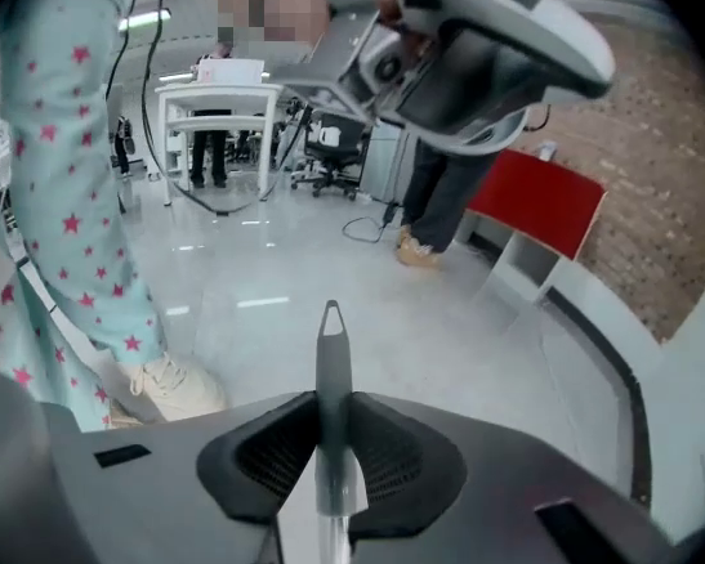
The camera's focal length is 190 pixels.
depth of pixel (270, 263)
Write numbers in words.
Six hundred seventy-five millimetres
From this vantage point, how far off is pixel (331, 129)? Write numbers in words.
One thousand seven hundred ninety-one millimetres
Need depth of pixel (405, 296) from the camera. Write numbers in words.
Six hundred ninety-one millimetres
